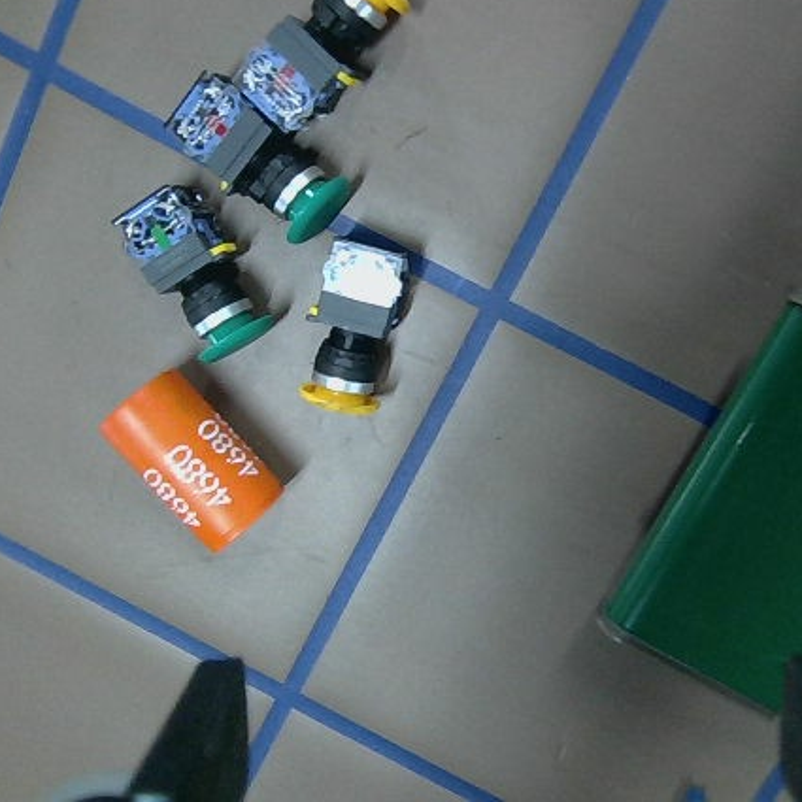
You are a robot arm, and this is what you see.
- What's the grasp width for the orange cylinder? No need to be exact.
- 4 cm
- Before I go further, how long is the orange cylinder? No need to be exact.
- 8 cm
